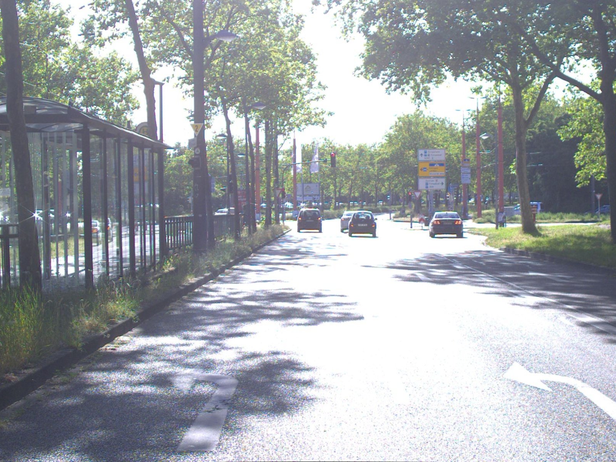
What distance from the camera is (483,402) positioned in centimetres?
1020

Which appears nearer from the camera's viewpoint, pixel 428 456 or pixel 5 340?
pixel 428 456

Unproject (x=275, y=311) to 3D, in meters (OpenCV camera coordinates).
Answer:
(-0.48, 1.16, 19.26)

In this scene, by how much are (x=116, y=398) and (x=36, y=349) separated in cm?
133

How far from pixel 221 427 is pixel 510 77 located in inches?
1767

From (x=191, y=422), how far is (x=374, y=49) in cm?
4762

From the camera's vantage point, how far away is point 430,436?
8.78 meters

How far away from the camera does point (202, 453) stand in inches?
319

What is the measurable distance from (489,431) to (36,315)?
453cm

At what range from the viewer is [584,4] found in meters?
38.0

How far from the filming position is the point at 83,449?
27.0ft

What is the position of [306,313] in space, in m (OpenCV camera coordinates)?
(-0.02, 1.17, 18.94)

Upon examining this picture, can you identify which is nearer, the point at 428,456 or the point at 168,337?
the point at 428,456

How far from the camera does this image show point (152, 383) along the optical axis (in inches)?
444

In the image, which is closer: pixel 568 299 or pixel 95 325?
pixel 95 325

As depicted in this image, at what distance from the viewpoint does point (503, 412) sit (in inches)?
388

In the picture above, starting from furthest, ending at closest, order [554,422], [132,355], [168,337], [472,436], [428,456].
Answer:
[168,337], [132,355], [554,422], [472,436], [428,456]

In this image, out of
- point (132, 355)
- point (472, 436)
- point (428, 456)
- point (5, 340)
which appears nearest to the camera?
point (428, 456)

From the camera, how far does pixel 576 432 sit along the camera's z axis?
8984mm

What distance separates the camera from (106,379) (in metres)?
11.6

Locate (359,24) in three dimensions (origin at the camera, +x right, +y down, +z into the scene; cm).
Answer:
(234, -931, 5984)

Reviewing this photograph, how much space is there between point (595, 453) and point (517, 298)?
14235mm

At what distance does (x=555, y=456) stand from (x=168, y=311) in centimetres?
1114
